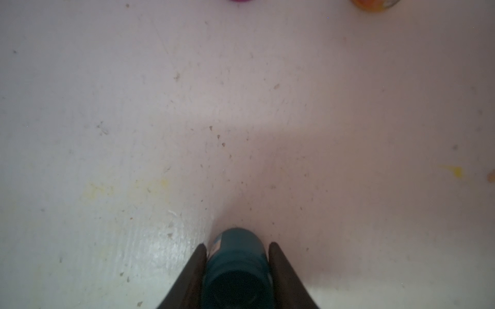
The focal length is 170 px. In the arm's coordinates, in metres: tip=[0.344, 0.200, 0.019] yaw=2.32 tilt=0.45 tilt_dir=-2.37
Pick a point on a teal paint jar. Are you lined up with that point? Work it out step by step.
Teal paint jar: pixel (236, 248)
Going straight down, the gripper lands at: (240, 252)
Gap right in the picture ≈ -0.002 m
Gap up in the picture ≈ 0.010 m
Picture right, in the arm's axes = (cos(yaw), sin(yaw)) = (cos(2.32), sin(2.32)) = (-0.681, 0.732)
Picture up, in the arm's axes = (-sin(yaw), cos(yaw)) = (-0.732, -0.681)
Move = gap right × picture right + gap up × picture up = -0.002 × (-0.681, 0.732) + 0.010 × (-0.732, -0.681) = (-0.006, -0.008) m
Goal = tip + move = (0.344, 0.200) + (-0.006, -0.008) = (0.338, 0.192) m
Distance to move = √((-0.006)² + (-0.008)²) = 0.010 m
Lined up (within 0.02 m)? 0.010 < 0.02, so yes
